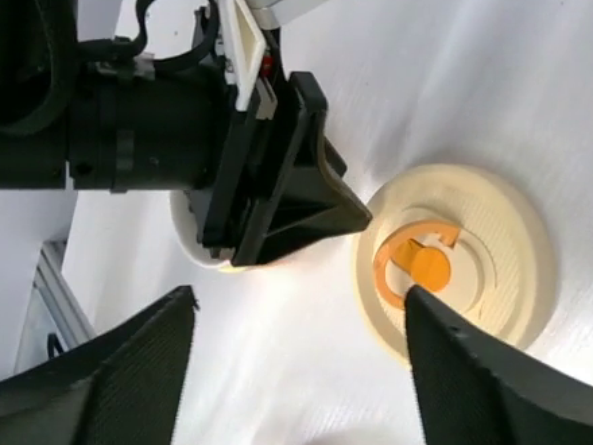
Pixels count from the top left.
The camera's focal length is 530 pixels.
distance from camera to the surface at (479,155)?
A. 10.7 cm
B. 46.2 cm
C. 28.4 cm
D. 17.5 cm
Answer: C.
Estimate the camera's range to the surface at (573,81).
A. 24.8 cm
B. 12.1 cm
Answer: A.
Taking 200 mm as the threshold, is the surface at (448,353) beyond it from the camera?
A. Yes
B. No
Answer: B.
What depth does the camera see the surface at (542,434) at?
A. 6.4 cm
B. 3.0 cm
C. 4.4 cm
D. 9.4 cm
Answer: A.
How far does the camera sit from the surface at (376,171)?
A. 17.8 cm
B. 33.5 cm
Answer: B.
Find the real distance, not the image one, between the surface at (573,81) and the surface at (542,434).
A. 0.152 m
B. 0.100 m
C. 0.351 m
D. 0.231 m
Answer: D.
